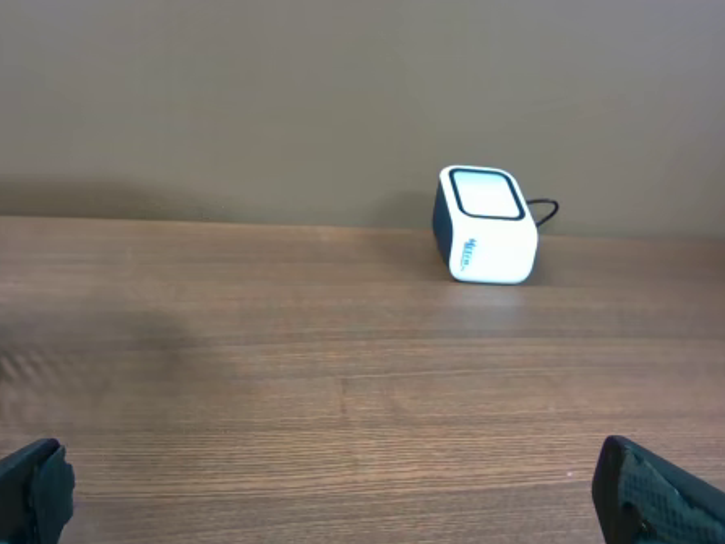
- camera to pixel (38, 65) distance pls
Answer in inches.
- 20.4in
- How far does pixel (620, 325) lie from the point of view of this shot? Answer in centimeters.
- 51.0cm
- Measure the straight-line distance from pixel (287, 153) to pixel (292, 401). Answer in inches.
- 13.1in
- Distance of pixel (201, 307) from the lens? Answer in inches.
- 17.7in
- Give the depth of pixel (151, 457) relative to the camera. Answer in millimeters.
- 305mm
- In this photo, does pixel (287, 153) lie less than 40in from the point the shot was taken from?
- Yes
